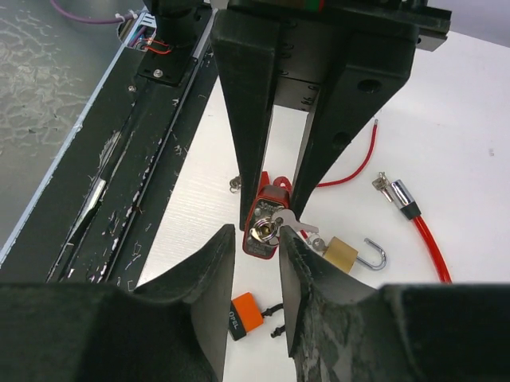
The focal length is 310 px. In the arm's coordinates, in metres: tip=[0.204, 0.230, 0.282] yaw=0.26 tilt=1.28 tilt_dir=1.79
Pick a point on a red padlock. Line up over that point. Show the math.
Red padlock: pixel (273, 198)
Where the gripper would land: (255, 236)
Error right in the image ~ 0.009 m
Error up in the image ~ 0.019 m
Image right, in the arm's axes = (cos(yaw), sin(yaw)) = (cos(0.26), sin(0.26)) = (0.966, 0.257)
Image up, in the arm's axes = (-sin(yaw), cos(yaw)) = (-0.257, 0.966)
Move = error right * image right + error up * image up = 0.009 * (0.966, 0.257) + 0.019 * (-0.257, 0.966) = (0.004, 0.021) m
Goal = tip + move = (0.204, 0.230) + (0.004, 0.021) = (0.208, 0.251) m
Length of the move = sqrt(0.004**2 + 0.021**2) = 0.021 m
Lined up before the move (within 0.02 m)? 0.021 >= 0.02, so no
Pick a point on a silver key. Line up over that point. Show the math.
Silver key: pixel (284, 216)
Where the gripper would land: (255, 236)
Error right in the image ~ 0.014 m
Error up in the image ~ 0.010 m
Image right, in the arm's axes = (cos(yaw), sin(yaw)) = (cos(0.26), sin(0.26)) = (0.966, 0.257)
Image up, in the arm's axes = (-sin(yaw), cos(yaw)) = (-0.257, 0.966)
Move = error right * image right + error up * image up = 0.014 * (0.966, 0.257) + 0.010 * (-0.257, 0.966) = (0.011, 0.013) m
Goal = tip + move = (0.204, 0.230) + (0.011, 0.013) = (0.215, 0.243) m
Length of the move = sqrt(0.011**2 + 0.013**2) = 0.017 m
Lined up before the move (within 0.02 m)? 0.017 < 0.02, so yes
